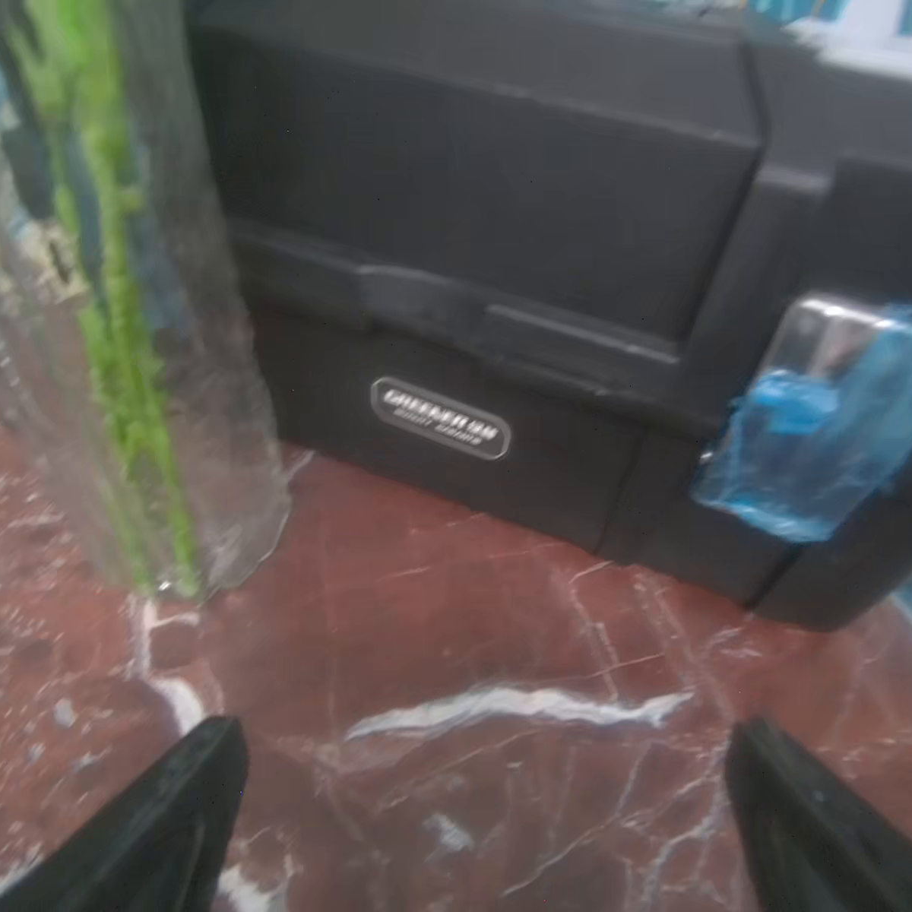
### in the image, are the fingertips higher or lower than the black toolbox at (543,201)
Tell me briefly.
In the image, the fingertips appear lower than the black toolbox at (543,201).

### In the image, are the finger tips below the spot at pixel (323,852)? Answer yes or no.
No.

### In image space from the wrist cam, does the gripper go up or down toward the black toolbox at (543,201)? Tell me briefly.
Go up to aim at the black toolbox.

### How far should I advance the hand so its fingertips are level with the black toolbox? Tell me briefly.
That'd be 3.9 inches.

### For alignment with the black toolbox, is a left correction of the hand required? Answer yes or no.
no

